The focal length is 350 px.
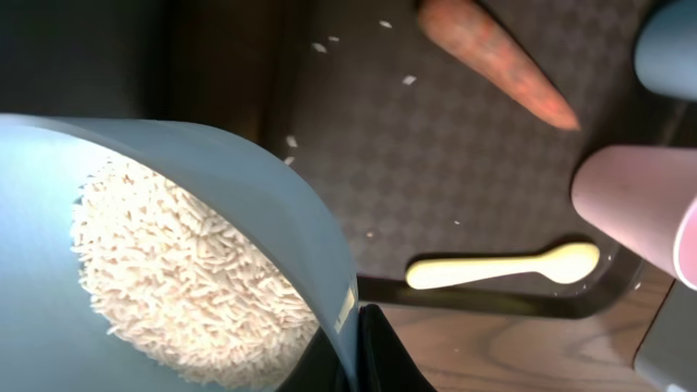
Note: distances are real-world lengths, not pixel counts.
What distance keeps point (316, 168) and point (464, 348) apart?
0.640 ft

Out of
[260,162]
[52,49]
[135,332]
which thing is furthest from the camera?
[52,49]

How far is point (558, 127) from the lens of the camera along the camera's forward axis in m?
0.24

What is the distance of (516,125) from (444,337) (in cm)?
16.8

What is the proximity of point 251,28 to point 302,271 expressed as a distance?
0.518 ft

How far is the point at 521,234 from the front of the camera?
10.18 inches

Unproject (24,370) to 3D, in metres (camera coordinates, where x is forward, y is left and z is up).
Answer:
(0.111, 0.103, -0.055)

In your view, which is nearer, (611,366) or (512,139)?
(512,139)

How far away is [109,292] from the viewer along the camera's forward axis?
129 millimetres

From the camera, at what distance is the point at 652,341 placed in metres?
0.32

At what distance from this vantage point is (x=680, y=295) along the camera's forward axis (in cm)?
30.7

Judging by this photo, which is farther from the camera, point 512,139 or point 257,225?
point 512,139

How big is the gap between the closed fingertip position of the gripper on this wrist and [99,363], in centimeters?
9.7

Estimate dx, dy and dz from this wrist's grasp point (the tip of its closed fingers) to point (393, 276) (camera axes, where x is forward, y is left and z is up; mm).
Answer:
(154, -31, -22)

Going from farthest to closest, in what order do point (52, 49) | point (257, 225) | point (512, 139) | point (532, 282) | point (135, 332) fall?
point (532, 282) → point (512, 139) → point (52, 49) → point (135, 332) → point (257, 225)

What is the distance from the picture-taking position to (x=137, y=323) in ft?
0.43

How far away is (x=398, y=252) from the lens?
24.3 centimetres

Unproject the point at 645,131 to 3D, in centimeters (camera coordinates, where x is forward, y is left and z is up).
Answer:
(25.2, -21.1, 4.7)

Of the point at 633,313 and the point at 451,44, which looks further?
the point at 633,313

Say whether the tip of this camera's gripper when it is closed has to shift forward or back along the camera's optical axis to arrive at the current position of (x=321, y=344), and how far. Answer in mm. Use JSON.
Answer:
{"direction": "back", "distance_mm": 22}

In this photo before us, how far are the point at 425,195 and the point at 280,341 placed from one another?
0.14 m

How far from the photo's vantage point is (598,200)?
0.23 metres

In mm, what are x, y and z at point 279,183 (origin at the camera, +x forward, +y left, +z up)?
(91, 19, 4)

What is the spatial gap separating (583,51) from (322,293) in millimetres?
243

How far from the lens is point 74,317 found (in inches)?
4.86

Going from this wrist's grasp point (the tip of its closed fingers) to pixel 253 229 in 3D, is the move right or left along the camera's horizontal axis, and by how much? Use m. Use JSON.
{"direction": "left", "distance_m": 0.018}

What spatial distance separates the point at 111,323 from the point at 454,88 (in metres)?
0.21
